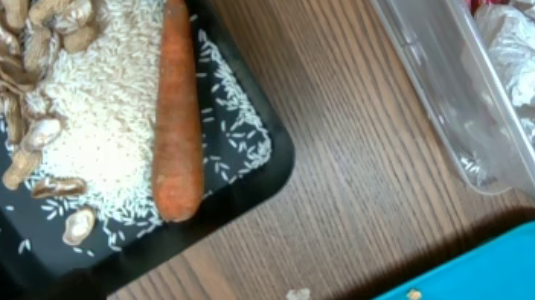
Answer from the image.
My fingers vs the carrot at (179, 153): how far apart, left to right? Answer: My estimate is 8.7 cm left.
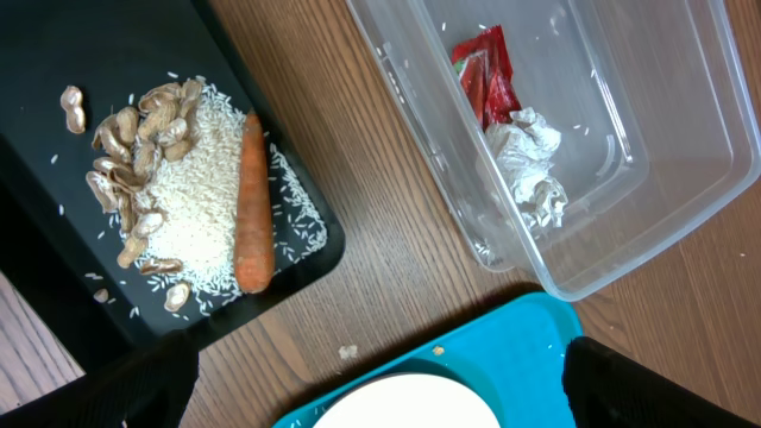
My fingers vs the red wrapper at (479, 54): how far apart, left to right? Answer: My estimate is 7.3 cm right.
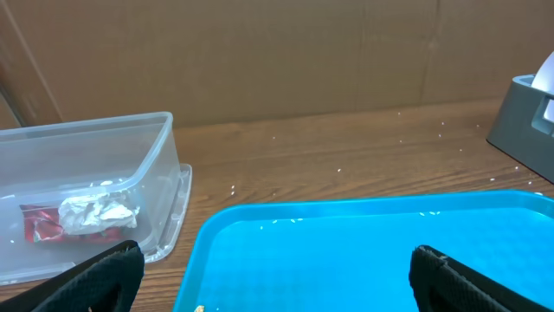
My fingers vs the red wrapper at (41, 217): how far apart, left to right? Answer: My estimate is 23.0 cm left.
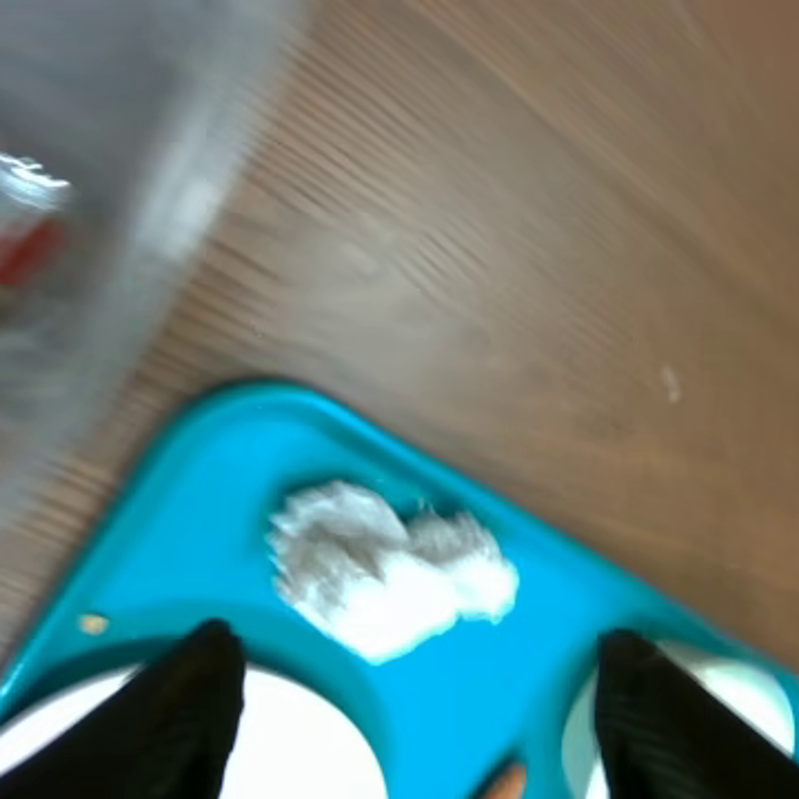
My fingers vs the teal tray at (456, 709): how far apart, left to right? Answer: My estimate is 1.7 cm right.
